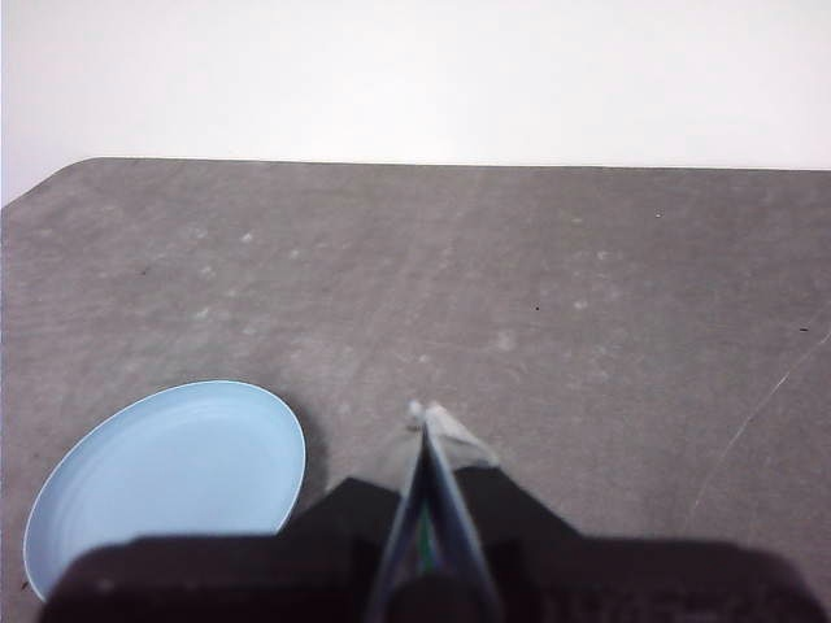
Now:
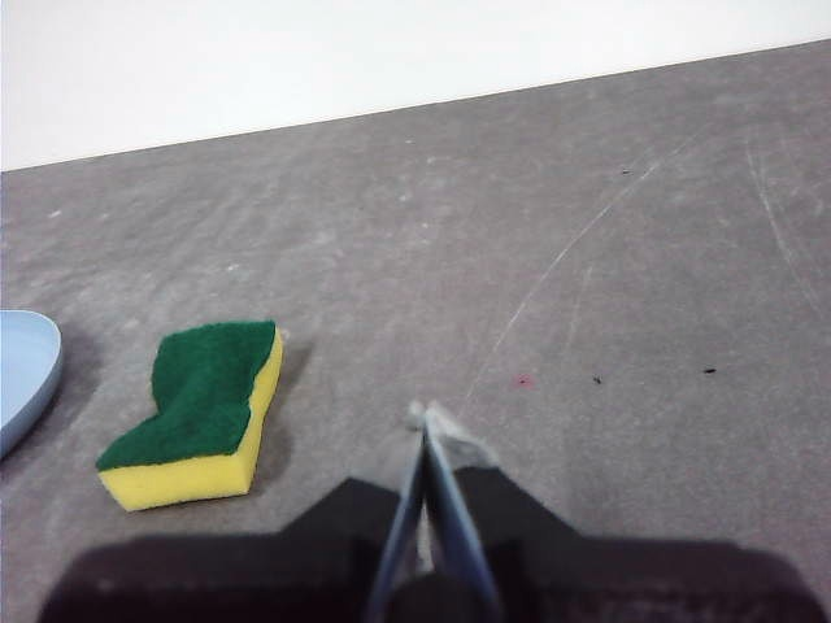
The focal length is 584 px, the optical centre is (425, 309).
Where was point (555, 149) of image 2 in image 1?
[731, 275]
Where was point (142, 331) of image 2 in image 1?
[355, 421]
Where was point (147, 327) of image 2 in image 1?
[359, 417]
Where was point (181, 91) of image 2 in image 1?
[358, 117]
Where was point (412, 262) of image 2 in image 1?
[593, 400]
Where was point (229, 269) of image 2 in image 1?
[421, 360]
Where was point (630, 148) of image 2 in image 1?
[809, 294]
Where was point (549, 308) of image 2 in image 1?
[729, 499]
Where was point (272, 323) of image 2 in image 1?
hidden
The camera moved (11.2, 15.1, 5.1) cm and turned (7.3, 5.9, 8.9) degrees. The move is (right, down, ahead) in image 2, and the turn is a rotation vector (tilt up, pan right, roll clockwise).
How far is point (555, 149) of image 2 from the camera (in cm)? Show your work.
Match in image 1: (731, 275)
Lens distortion: small
Corrected for the turn = (731, 275) rotated by (-7.3, -5.9, -8.9) degrees = (654, 309)
Shift in y = 309 - 149 = 160 px
Pixels from centre = 309 - 309 = 0 px
Depth = (focal length × move down - pixels from centre × move ahead) / shift = (584 × 15.1 - 0 × 5.1) / 160 = (8818.4 - 0) / 160 = 8818.4 / 160 = 55.1 cm
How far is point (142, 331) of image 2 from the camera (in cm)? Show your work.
Match in image 1: (355, 421)
Lens distortion: small
Corrected for the turn = (355, 421) rotated by (-7.3, -5.9, -8.9) degrees = (315, 518)
Shift in y = 518 - 331 = 187 px
Pixels from centre = 518 - 309 = 209 px
Depth = (focal length × move down - pixels from centre × move ahead) / shift = (584 × 15.1 - 209 × 5.1) / 187 = (8818.4 - 1065.9) / 187 = 7752.5 / 187 = 41.5 cm
